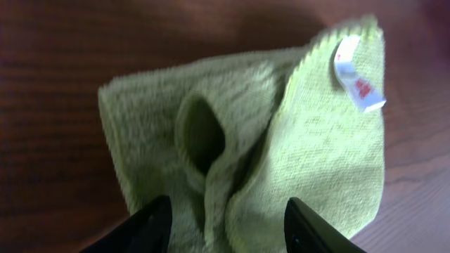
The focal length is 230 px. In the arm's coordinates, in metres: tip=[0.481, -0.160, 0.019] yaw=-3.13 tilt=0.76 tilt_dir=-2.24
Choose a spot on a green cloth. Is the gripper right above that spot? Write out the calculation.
Green cloth: pixel (240, 133)
Where the gripper would land: (223, 207)
Offset right in the picture ≈ -0.001 m
Offset up in the picture ≈ 0.031 m
Picture right, in the arm's axes = (cos(yaw), sin(yaw)) = (cos(-3.13), sin(-3.13)) = (-1.000, -0.012)
Picture up, in the arm's axes = (-sin(yaw), cos(yaw)) = (0.012, -1.000)
Move = offset right × picture right + offset up × picture up = -0.001 × (-1.000, -0.012) + 0.031 × (0.012, -1.000) = (0.001, -0.031) m
Target = tip + move = (0.481, -0.160) + (0.001, -0.031) = (0.482, -0.191) m
Length of the move = √(0.001² + (-0.031)²) = 0.031 m
Lined up (within 0.02 m)? 0.031 ≥ 0.02, so no
